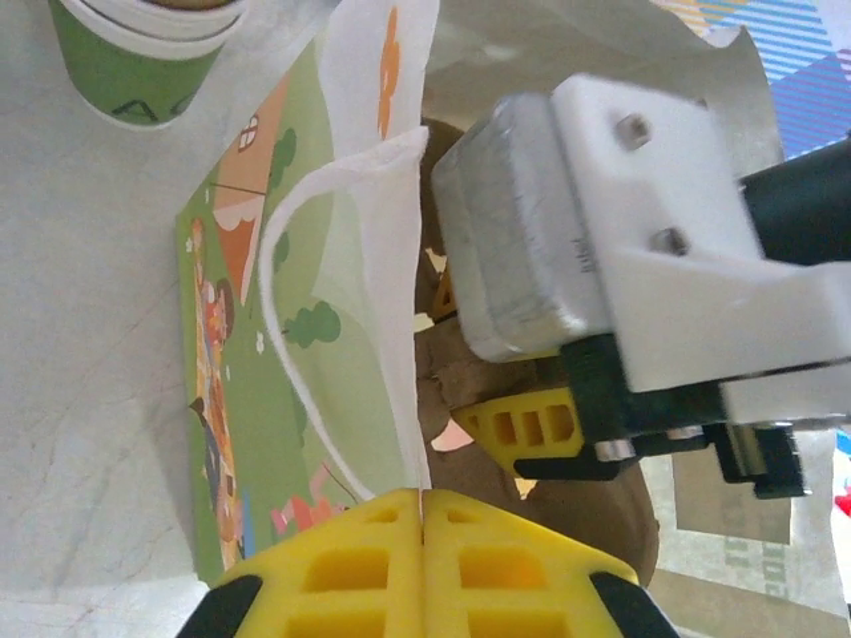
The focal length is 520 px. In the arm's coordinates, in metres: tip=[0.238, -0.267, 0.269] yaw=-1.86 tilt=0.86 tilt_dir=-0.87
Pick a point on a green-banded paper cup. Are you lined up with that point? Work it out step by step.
Green-banded paper cup: pixel (140, 60)
Going straight down, the gripper lands at: (289, 490)
Gap right in the image ≈ -0.050 m
Gap up in the image ≈ 0.180 m
Image right, in the arm's axes = (cos(yaw), sin(yaw)) = (cos(-1.86), sin(-1.86)) = (-0.285, -0.958)
Image up, in the arm's axes = (-sin(yaw), cos(yaw)) = (0.958, -0.285)
Move = gap right × image right + gap up × image up = -0.050 × (-0.285, -0.958) + 0.180 × (0.958, -0.285) = (0.187, -0.003) m
Target = tip + move = (0.238, -0.267) + (0.187, -0.003) = (0.425, -0.270) m
Distance to move = √(0.187² + (-0.003)²) = 0.187 m
Lined up (within 0.02 m)? 0.187 ≥ 0.02, so no
